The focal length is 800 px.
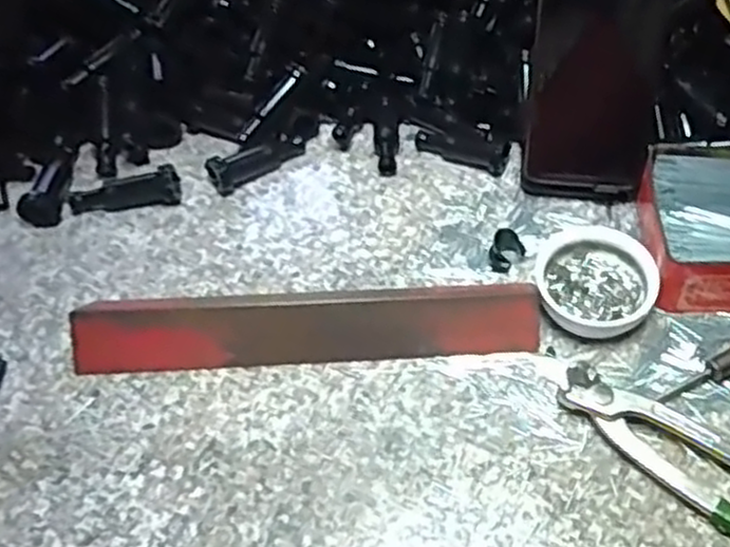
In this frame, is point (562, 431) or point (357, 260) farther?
point (357, 260)

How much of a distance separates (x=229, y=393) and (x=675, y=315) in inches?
10.52

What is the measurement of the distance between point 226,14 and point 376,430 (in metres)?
0.32

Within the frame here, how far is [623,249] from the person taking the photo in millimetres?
479

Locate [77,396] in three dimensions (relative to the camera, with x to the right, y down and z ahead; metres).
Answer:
(-0.155, 0.068, 0.484)

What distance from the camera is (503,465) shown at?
0.42 meters

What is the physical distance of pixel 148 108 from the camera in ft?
1.93

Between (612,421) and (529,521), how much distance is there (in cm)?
7.0

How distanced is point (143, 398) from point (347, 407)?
114 millimetres

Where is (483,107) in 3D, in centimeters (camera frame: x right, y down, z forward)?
(8.9, -12.3, 57.9)

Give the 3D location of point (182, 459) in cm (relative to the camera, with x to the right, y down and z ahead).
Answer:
(-9.3, 9.8, 45.1)

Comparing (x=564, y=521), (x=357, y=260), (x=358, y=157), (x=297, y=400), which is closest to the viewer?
(x=564, y=521)

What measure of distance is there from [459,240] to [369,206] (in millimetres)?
68

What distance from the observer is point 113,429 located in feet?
1.54

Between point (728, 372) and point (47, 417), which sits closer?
point (728, 372)

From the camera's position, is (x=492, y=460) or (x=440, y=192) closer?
(x=492, y=460)

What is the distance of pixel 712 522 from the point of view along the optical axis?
389 millimetres

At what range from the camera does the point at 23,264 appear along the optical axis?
0.55 m

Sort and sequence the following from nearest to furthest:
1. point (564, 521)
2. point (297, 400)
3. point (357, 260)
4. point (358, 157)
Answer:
point (564, 521) < point (297, 400) < point (357, 260) < point (358, 157)

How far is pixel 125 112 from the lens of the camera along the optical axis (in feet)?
1.90

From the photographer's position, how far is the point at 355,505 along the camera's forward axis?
42.3 centimetres

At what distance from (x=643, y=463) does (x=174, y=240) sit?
32.7 centimetres

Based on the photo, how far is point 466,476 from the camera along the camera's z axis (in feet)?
1.39
